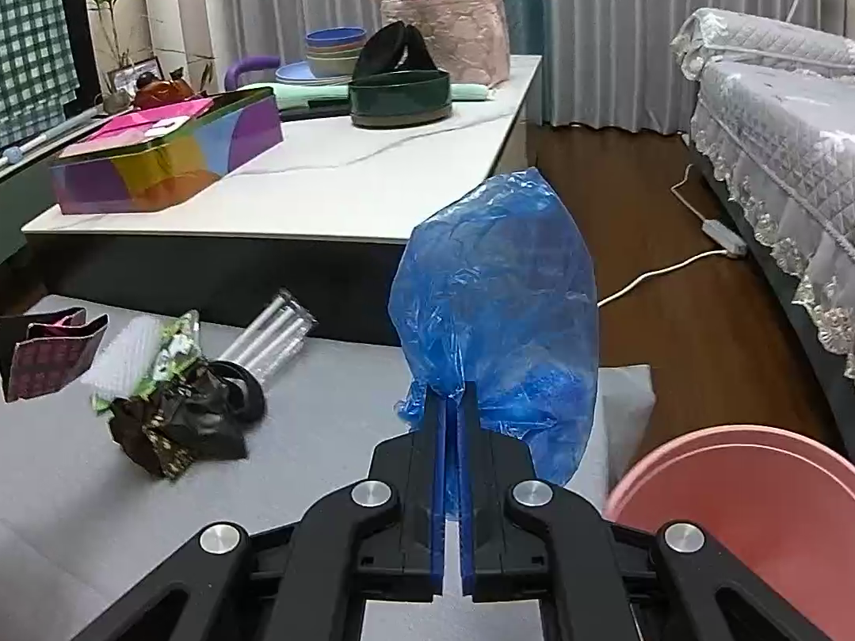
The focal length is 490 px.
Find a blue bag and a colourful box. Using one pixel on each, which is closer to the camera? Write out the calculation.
Blue bag: pixel (490, 303), depth: about 12.6 cm
Colourful box: pixel (147, 160), depth: about 40.1 cm
Compare the depths: 12.6 < 40.1
Answer: blue bag
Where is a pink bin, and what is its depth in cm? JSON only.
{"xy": [776, 496], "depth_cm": 31.3}
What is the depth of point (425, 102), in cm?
59.5
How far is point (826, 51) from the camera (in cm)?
114.0
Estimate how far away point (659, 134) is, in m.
1.974
